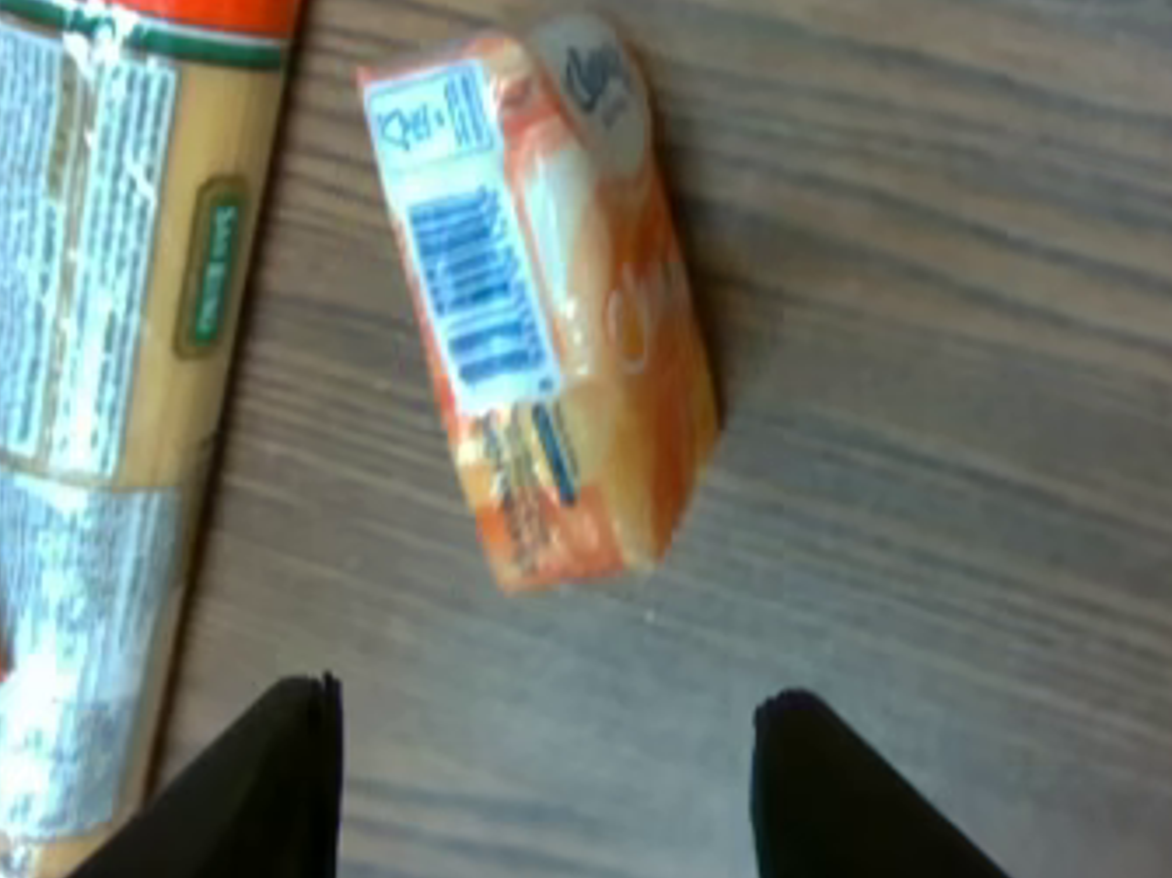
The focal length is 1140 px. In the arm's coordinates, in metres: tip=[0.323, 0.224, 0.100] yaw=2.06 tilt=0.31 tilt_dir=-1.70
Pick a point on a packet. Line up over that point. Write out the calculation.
Packet: pixel (509, 120)
Going straight down, the gripper lands at: (666, 480)
Error right in the picture ≈ -0.020 m
Error up in the picture ≈ 0.047 m
Picture right, in the arm's axes = (cos(yaw), sin(yaw)) = (cos(2.06), sin(2.06)) = (-0.470, 0.883)
Picture up, in the arm's axes = (-sin(yaw), cos(yaw)) = (-0.883, -0.470)
Move = error right * picture right + error up * picture up = -0.020 * (-0.470, 0.883) + 0.047 * (-0.883, -0.470) = (-0.032, -0.040) m
New position = tip + move = (0.323, 0.224) + (-0.032, -0.040) = (0.291, 0.184) m
Length of the move = sqrt((-0.032)^2 + (-0.040)^2) = 0.051 m
Lined up before the move (within 0.02 m)? 0.051 >= 0.02, so no
